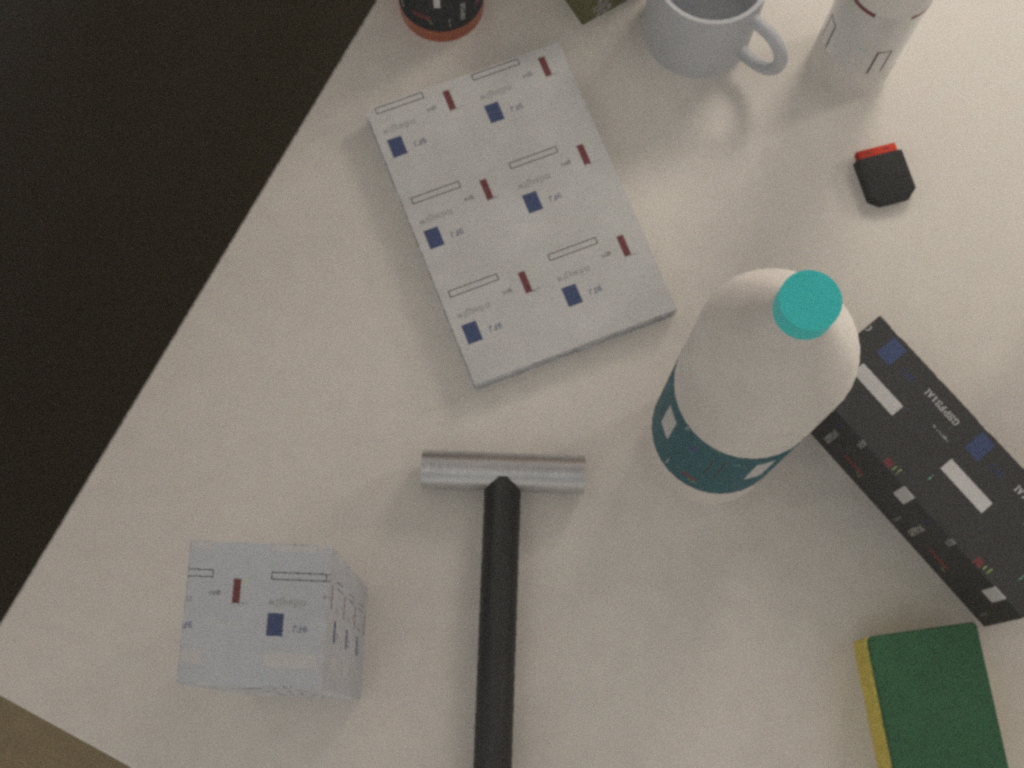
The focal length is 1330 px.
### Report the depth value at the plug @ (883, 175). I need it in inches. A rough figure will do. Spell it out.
thirty-eight inches

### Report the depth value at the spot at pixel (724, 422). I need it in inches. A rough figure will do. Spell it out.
twenty-eight inches

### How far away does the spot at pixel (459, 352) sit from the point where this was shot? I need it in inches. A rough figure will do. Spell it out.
thirty-seven inches

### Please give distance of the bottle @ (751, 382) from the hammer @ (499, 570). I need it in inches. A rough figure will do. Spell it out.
eleven inches

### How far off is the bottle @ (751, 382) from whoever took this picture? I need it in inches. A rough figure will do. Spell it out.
twenty-six inches

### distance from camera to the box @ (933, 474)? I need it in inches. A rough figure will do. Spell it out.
thirty-three inches

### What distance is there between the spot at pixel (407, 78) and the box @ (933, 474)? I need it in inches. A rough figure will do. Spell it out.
nineteen inches

